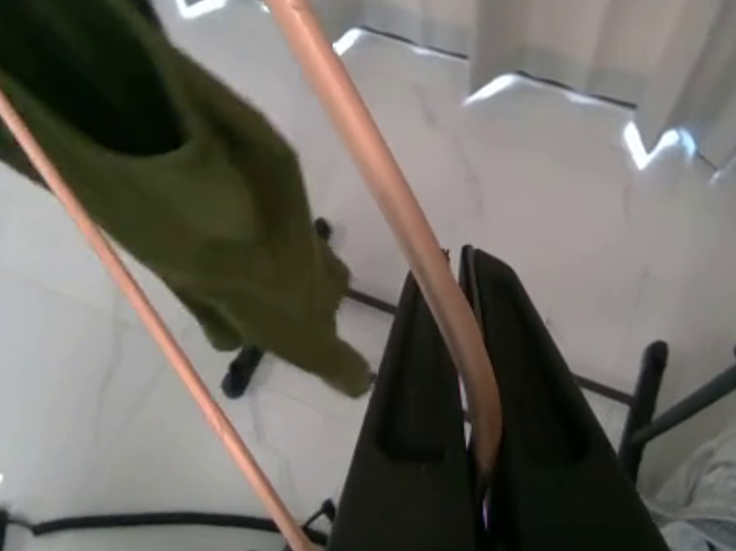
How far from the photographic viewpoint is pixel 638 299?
3.988 ft

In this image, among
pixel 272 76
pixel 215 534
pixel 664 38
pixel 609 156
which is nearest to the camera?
pixel 215 534

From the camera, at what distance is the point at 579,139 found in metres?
1.404

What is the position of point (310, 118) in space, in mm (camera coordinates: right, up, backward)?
(-133, 374, -1491)

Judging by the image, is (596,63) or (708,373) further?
(596,63)

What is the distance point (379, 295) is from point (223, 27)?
2.924 feet

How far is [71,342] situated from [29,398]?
5.02 inches

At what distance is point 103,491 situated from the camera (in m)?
1.135

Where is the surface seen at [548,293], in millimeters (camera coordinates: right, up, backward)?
(369, -37, -1234)

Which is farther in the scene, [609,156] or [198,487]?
[609,156]

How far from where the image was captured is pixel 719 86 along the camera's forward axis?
3.922ft

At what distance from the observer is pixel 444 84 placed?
1508 millimetres

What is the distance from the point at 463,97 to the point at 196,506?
1066 mm

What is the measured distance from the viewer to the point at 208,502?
1109mm

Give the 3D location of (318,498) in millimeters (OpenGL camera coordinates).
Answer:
(-86, -398, -1097)

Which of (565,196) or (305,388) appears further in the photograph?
(565,196)

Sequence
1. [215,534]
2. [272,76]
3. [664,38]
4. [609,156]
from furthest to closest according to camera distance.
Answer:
[272,76] > [609,156] > [664,38] > [215,534]

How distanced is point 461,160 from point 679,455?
0.760 meters

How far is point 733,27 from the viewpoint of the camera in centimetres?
108.4

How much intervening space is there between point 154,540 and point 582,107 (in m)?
1.288

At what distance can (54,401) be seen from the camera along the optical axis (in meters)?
1.223

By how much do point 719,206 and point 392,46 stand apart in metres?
0.869

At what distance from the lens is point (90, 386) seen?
4.040ft
